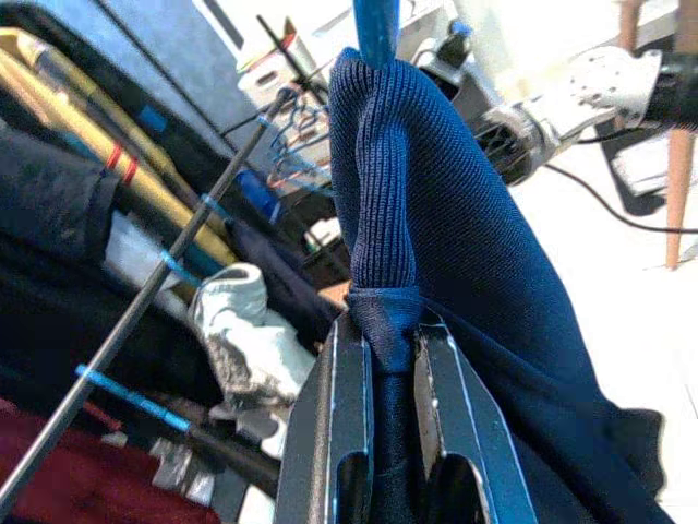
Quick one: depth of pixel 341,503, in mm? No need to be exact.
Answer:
63
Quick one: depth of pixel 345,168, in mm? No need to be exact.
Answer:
91
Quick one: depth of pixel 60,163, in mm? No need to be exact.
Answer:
513
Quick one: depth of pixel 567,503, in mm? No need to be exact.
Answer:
105
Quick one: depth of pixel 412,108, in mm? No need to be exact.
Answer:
83
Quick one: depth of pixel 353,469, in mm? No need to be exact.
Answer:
63
